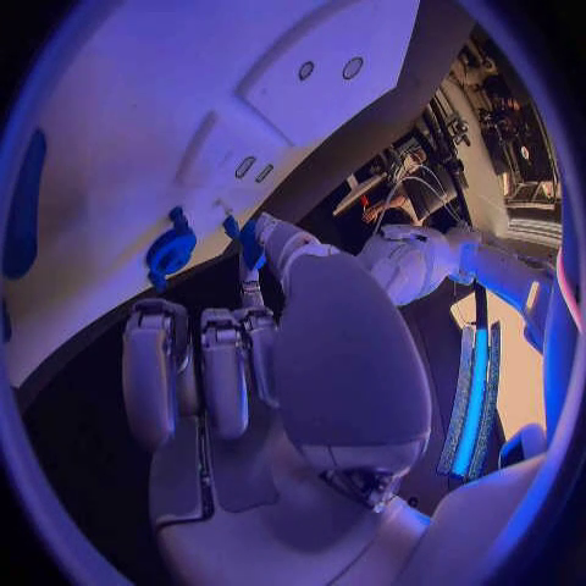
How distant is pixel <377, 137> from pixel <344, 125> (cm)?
19.5 cm
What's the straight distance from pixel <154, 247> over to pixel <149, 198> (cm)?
6.0 cm
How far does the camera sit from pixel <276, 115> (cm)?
9.9 cm
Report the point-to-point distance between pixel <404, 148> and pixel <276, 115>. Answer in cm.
128.3 cm
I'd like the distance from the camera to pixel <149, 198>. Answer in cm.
8.5 cm
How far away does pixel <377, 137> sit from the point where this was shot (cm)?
28.0 cm
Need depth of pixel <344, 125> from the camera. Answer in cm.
17.3 cm
